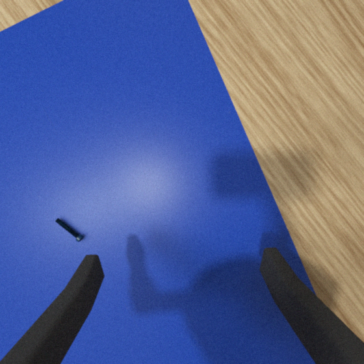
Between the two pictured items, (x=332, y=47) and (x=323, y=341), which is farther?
(x=332, y=47)

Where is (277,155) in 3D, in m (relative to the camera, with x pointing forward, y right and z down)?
(0.165, 0.082, -0.023)

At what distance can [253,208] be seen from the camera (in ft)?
0.55

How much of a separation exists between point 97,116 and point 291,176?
0.18 metres

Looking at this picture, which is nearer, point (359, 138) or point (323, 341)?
point (323, 341)

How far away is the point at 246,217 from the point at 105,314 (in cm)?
15.4

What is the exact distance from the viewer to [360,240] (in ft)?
0.53

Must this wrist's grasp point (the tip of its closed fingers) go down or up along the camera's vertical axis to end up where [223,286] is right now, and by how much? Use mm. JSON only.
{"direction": "down", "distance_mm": 37}

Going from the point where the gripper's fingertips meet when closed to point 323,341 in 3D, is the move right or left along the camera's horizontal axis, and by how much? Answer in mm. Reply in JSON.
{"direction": "right", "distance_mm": 60}

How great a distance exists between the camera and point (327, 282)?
163mm

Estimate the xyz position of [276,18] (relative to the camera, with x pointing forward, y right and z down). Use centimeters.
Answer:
(16.5, 8.1, -14.0)

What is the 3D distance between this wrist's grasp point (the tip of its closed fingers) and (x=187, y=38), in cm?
18.5

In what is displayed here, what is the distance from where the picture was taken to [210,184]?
0.551ft

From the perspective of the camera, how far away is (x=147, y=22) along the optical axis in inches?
6.71

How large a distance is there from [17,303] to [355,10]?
0.39m

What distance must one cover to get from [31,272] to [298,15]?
32.8 cm

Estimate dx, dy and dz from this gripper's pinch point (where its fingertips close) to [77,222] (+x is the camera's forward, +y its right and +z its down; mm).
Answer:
(47, -95, -17)

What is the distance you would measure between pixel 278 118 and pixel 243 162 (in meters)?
0.05

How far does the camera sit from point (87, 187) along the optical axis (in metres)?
0.17

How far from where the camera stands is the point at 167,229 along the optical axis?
170mm

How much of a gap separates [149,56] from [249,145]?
118mm

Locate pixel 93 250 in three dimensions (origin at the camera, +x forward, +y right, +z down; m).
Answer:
(0.174, -0.080, 0.062)

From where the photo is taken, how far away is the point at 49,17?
175 mm

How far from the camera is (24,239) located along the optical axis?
178 millimetres
